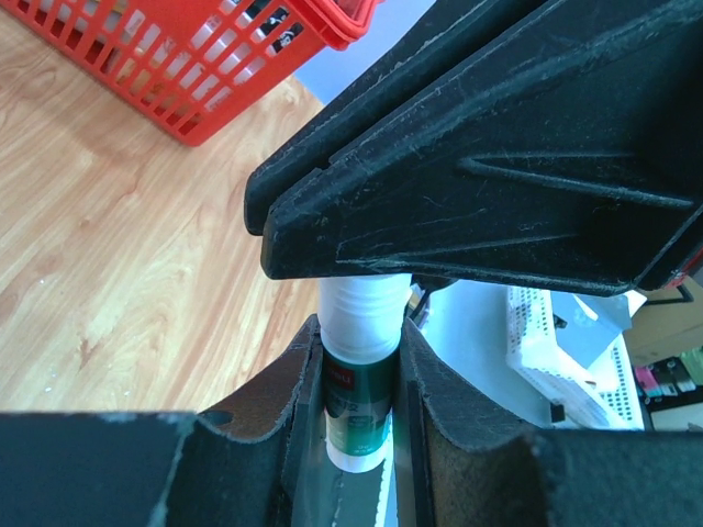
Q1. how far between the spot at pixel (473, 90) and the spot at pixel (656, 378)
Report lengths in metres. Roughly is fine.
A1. around 4.39m

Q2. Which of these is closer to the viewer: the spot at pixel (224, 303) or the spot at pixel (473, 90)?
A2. the spot at pixel (473, 90)

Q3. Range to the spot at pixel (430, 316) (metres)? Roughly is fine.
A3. around 0.70m

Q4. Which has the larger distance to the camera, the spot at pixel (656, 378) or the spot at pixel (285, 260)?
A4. the spot at pixel (656, 378)

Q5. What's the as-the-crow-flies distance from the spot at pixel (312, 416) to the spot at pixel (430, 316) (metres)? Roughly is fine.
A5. around 0.63m

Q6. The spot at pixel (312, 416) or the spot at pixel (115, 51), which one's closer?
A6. the spot at pixel (312, 416)

